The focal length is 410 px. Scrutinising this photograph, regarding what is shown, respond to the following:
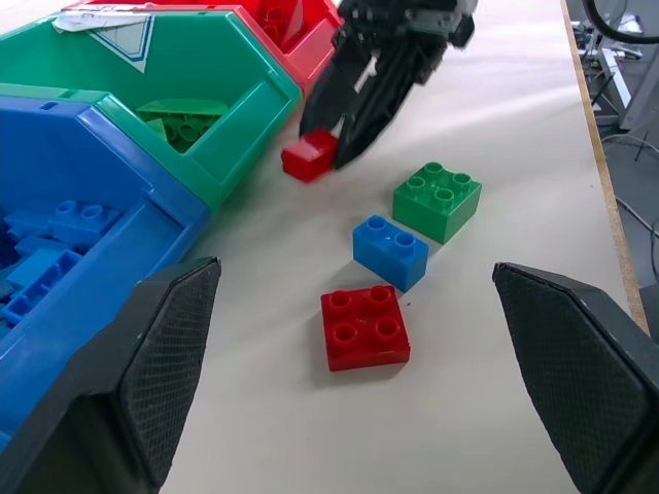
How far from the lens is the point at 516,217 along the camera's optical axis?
21.4cm

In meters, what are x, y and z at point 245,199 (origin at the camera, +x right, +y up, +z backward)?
(-0.050, 0.030, -0.245)

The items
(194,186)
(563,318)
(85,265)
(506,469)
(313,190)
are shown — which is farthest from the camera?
(313,190)

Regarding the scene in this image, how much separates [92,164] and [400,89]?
0.526 feet

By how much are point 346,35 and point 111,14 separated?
156 millimetres

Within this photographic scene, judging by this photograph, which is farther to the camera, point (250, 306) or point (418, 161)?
point (418, 161)

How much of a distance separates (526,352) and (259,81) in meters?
0.22

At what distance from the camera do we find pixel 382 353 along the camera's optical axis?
0.506 ft

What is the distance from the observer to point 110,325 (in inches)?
2.60

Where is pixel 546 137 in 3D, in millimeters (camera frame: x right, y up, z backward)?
(140, 72, -259)

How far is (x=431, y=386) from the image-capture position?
152 mm

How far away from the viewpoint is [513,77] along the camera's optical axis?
32.1cm

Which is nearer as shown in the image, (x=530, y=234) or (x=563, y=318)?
(x=563, y=318)

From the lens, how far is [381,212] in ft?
0.74

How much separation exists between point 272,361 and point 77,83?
0.25 m

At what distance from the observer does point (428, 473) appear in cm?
13.0

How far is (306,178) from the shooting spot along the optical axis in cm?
24.0

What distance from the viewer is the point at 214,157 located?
0.20 m

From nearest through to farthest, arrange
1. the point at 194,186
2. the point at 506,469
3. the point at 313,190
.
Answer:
1. the point at 506,469
2. the point at 194,186
3. the point at 313,190

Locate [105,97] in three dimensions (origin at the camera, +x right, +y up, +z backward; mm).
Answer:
(-96, 65, -173)

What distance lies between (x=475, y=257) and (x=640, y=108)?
5.057 feet

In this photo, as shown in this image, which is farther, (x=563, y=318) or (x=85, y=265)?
(x=85, y=265)

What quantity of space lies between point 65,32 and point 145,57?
0.06m
